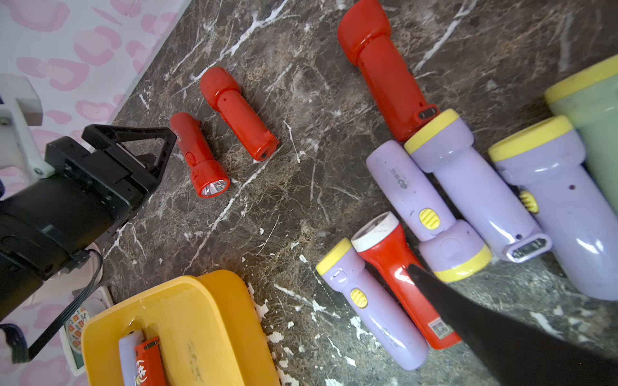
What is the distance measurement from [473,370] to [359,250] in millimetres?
140

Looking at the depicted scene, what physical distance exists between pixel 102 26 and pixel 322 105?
408 mm

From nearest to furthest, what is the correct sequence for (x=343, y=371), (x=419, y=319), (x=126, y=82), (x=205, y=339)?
(x=419, y=319) → (x=343, y=371) → (x=205, y=339) → (x=126, y=82)

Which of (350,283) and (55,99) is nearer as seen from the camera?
(350,283)

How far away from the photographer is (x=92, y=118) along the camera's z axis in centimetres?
41.8

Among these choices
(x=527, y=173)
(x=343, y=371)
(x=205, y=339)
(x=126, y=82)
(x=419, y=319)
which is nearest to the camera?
(x=527, y=173)

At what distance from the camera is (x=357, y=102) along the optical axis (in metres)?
0.247

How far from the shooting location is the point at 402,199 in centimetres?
18.1

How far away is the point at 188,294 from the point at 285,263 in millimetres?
186

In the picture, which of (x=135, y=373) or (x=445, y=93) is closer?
(x=445, y=93)

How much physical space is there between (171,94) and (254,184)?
0.201 m

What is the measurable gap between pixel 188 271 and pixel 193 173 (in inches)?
5.64

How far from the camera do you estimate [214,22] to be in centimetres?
32.1

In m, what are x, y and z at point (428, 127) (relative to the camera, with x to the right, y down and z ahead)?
(0.096, -0.048, 0.169)

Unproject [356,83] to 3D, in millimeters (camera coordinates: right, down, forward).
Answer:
(59, -119, 252)

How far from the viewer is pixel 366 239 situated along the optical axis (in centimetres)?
19.2

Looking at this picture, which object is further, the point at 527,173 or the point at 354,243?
the point at 354,243

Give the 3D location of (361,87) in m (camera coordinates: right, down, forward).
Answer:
(0.064, -0.113, 0.249)

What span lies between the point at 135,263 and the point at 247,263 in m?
0.242

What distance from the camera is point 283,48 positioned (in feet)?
0.924

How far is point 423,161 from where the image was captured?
17.6 cm

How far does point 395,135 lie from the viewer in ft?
0.646

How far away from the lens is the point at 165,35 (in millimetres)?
347
